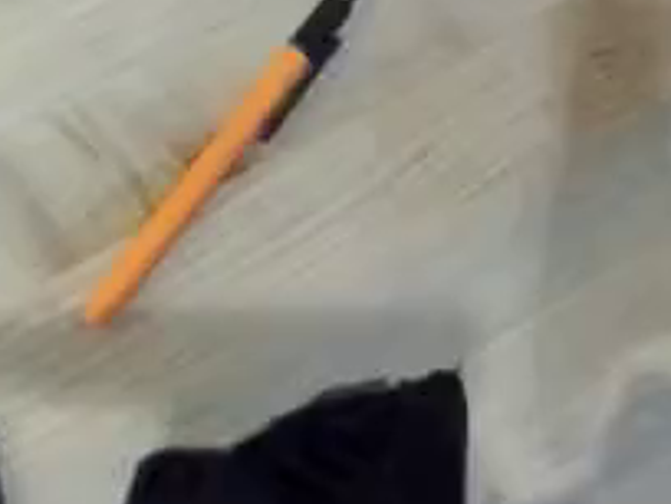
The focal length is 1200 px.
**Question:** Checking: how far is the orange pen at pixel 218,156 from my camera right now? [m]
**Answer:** 0.401

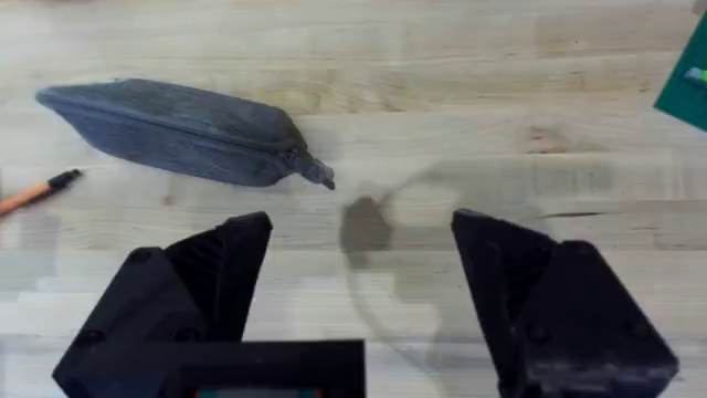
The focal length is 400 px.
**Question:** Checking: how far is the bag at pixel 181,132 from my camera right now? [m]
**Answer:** 0.328

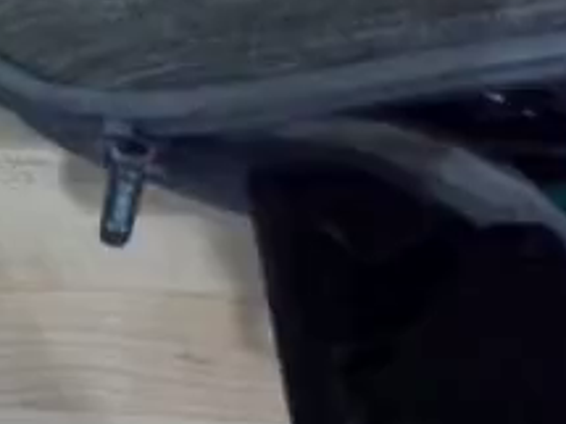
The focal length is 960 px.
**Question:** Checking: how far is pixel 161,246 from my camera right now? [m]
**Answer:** 0.285

